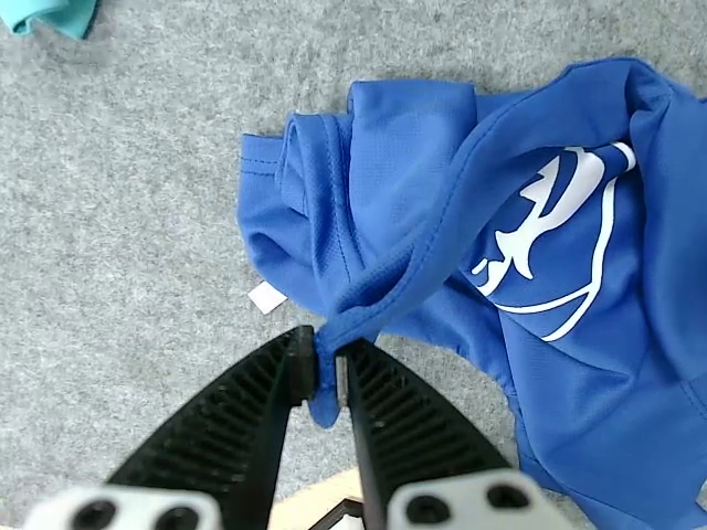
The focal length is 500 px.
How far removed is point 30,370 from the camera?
26.9 cm

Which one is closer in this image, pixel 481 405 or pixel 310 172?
pixel 310 172

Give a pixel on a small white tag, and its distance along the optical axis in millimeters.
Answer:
(266, 296), 254 millimeters

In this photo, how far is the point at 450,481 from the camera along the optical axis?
79 mm

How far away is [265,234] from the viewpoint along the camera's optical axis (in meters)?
0.23

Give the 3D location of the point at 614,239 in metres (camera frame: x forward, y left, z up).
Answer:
(0.217, -0.118, 0.009)

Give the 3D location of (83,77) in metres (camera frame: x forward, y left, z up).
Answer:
(0.235, 0.120, 0.085)

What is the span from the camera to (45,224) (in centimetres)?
25.1

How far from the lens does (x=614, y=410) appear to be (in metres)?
0.23

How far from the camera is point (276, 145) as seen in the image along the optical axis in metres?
0.23

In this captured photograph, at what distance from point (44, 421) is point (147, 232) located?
0.407 feet

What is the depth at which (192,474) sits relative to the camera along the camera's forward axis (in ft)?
0.27

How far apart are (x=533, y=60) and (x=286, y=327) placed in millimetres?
172

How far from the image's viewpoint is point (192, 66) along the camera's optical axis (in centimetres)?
23.2

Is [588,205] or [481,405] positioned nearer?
[588,205]

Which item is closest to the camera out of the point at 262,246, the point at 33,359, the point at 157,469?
the point at 157,469

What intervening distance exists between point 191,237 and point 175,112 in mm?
60

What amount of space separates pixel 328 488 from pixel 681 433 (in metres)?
0.18
